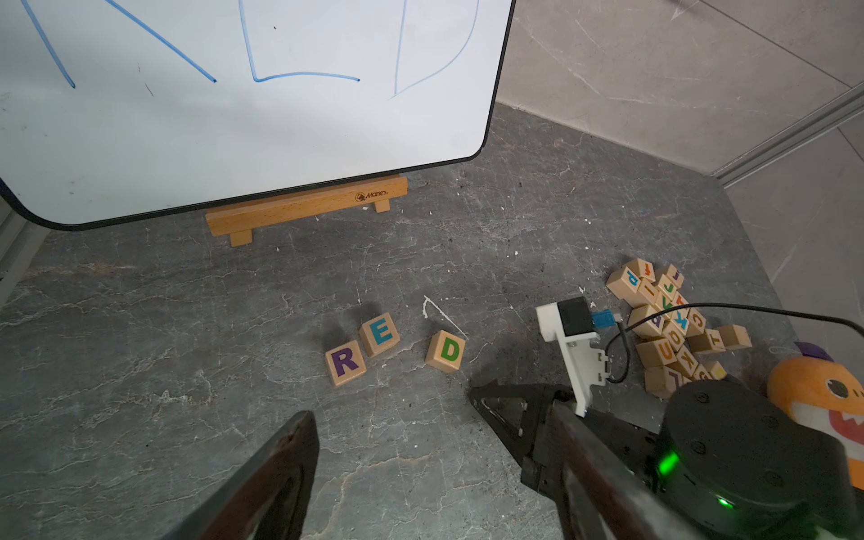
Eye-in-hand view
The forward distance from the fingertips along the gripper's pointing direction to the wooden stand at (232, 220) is 18.5 centimetres.
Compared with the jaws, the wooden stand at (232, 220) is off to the left.
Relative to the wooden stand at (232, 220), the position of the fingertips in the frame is lower.
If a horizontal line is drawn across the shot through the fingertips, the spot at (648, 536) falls below it.
